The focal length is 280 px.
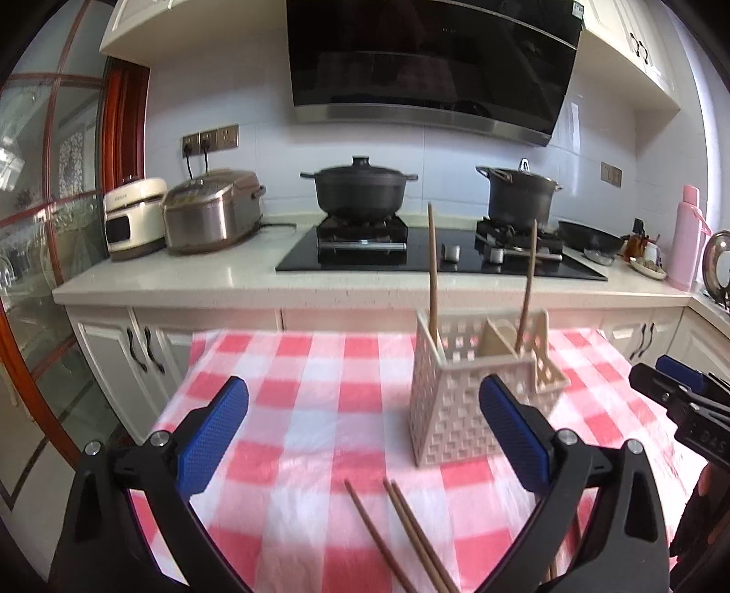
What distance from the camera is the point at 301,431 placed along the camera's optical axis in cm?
29.8

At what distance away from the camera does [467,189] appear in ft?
3.068

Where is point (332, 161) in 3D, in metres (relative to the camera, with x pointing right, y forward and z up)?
(-0.108, 0.895, 0.484)

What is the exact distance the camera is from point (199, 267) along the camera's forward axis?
0.550 m

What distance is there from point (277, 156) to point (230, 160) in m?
0.189

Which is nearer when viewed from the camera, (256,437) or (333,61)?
(256,437)

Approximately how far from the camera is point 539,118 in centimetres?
68.0

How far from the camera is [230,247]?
0.700 metres

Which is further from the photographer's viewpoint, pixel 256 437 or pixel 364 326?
pixel 364 326

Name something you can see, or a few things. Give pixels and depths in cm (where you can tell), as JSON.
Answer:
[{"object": "white lattice utensil holder", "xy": [438, 411], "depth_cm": 20.7}, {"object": "black hob", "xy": [438, 256]}, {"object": "red-and-white checked tablecloth", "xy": [296, 365], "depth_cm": 41.4}]

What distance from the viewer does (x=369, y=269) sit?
1.694ft

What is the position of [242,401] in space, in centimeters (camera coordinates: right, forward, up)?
(-5.1, 10.5, -4.2)

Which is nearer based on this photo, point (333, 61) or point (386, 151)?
point (333, 61)

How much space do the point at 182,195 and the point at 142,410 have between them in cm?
66.1

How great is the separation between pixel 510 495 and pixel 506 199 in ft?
2.236

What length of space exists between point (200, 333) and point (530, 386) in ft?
1.806

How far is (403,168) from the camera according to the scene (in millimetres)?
908

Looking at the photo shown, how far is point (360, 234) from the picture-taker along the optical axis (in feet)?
2.114
